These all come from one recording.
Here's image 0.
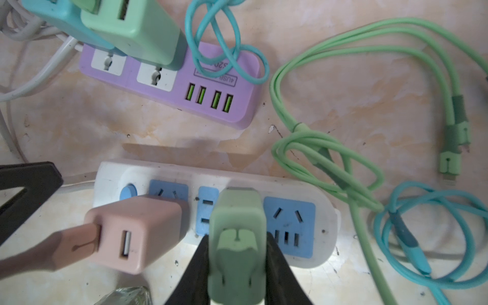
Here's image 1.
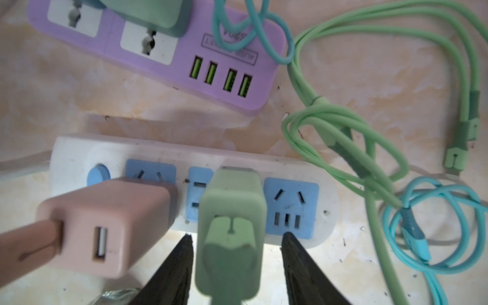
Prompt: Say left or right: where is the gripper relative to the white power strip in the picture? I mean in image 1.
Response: right

